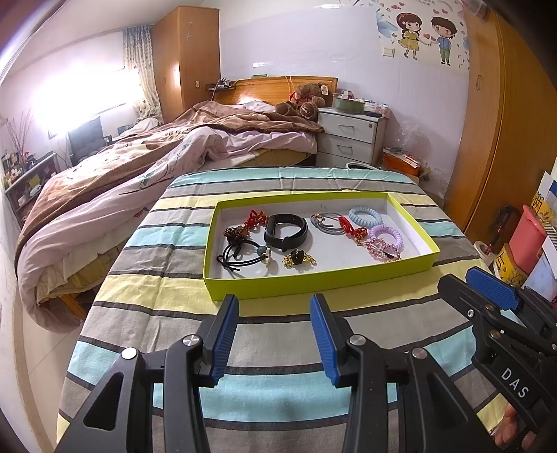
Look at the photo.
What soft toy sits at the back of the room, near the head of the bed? A teddy bear
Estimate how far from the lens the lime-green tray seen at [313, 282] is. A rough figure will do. 204 millimeters.
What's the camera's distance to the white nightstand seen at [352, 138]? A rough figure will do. 1153 millimeters.
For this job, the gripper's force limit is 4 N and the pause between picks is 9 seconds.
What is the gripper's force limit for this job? The gripper's force limit is 4 N.
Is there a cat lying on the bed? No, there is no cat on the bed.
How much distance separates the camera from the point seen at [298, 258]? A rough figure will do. 239 millimeters.
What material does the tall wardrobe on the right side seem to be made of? Wood
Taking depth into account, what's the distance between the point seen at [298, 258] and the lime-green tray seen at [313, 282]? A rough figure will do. 43 millimeters.
